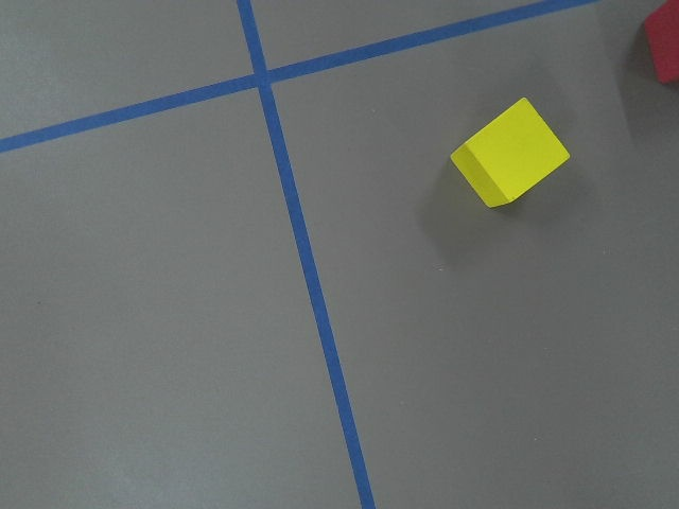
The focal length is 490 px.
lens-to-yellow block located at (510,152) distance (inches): 12.6
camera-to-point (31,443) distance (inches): 15.0
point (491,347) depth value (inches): 14.7
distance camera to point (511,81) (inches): 14.5
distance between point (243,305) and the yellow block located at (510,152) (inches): 8.6
